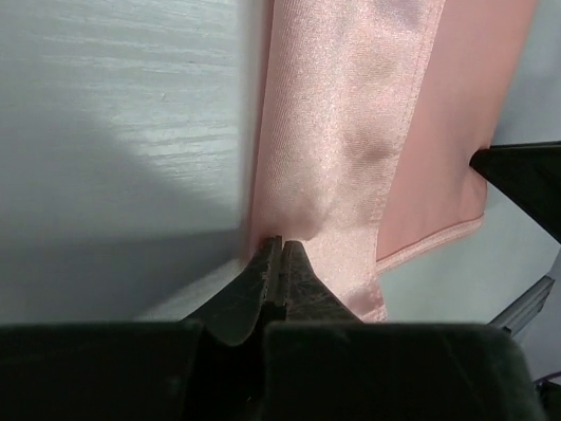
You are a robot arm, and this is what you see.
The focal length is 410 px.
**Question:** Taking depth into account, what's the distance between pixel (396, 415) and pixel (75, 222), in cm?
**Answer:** It comes to 9.9 centimetres.

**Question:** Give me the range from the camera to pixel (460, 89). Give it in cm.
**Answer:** About 20.2 centimetres from the camera.

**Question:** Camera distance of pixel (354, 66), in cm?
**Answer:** It's 14.1 centimetres away.

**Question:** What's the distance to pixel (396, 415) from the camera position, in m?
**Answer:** The camera is 0.030 metres from pixel (396, 415).

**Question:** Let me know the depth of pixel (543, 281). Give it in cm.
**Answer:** Estimated at 64.8 centimetres.

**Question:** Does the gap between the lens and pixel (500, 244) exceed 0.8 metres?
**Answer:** Nope.

